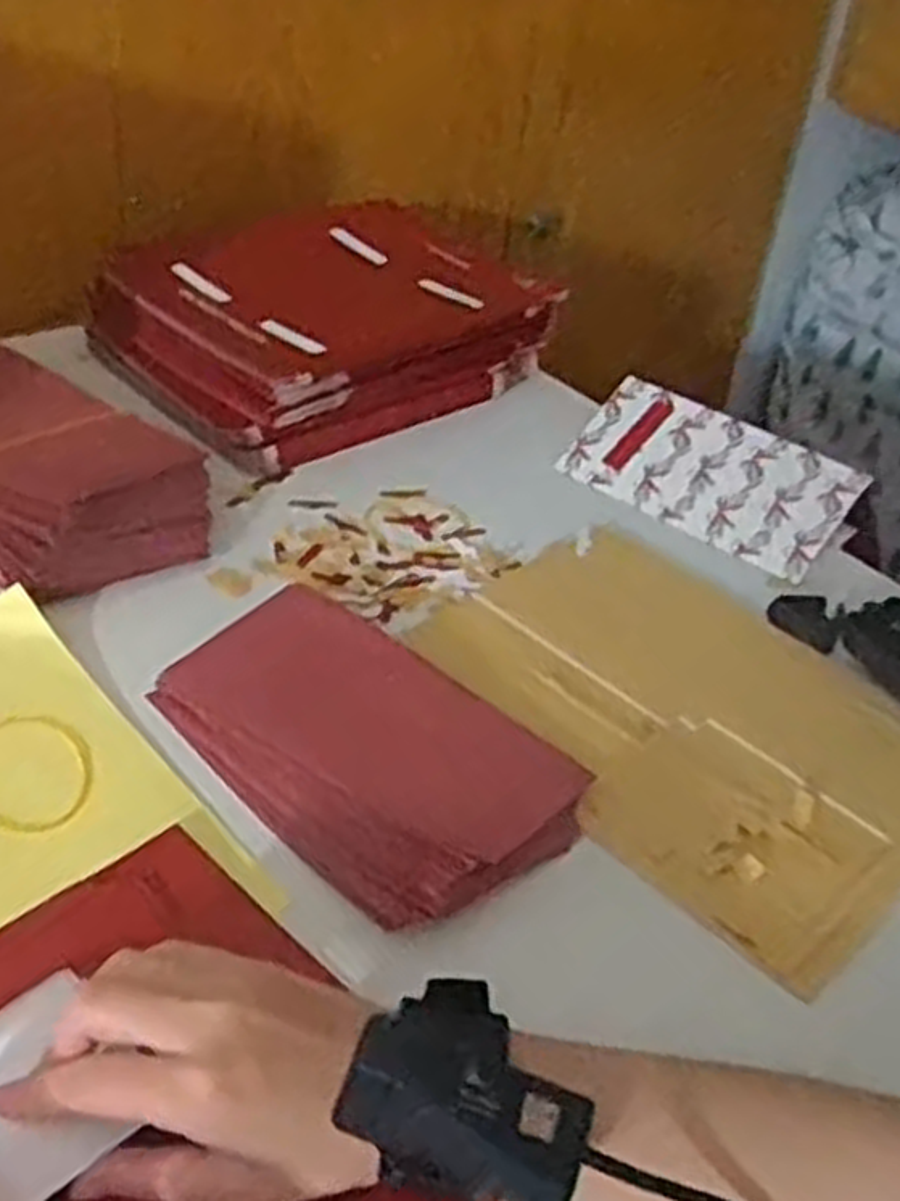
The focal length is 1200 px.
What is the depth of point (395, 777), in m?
0.529
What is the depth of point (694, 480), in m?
0.750
